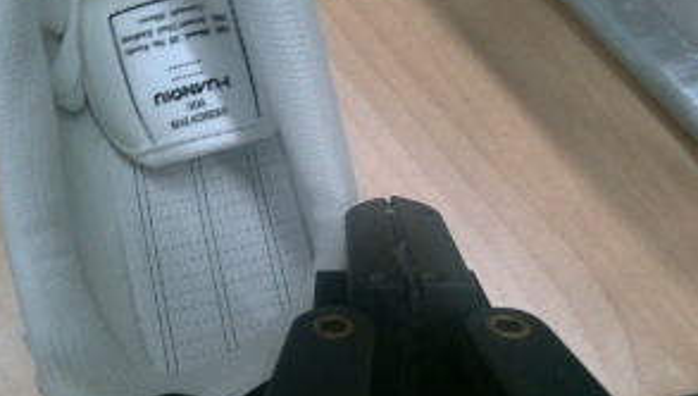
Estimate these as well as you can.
Question: Of the spot at (227, 187) and the spot at (349, 361), which one is farther from the camera?
A: the spot at (227, 187) B: the spot at (349, 361)
Answer: A

Question: Of the spot at (449, 196) and the spot at (475, 354), which one is farther from the camera?
A: the spot at (449, 196) B: the spot at (475, 354)
Answer: A

Question: How far does the camera sit from the spot at (627, 177)?
A: 12.4 centimetres B: 19.7 centimetres C: 7.8 centimetres
Answer: B

Question: Depth of the spot at (549, 89) from the viewer?
A: 10.0 centimetres B: 4.8 centimetres C: 2.3 centimetres D: 20.6 centimetres
Answer: D

Question: Give the depth of the spot at (599, 101) relative to the camera.
A: 30.7 centimetres B: 46.1 centimetres C: 69.2 centimetres D: 20.5 centimetres
Answer: D

Question: Compute the norm of the vector from the spot at (475, 354) to the spot at (227, 187).
A: 13.9 centimetres B: 7.2 centimetres
Answer: A

Question: So how far is the spot at (549, 89) from the spot at (349, 361)?
A: 36.2 centimetres B: 75.0 centimetres C: 17.5 centimetres
Answer: C

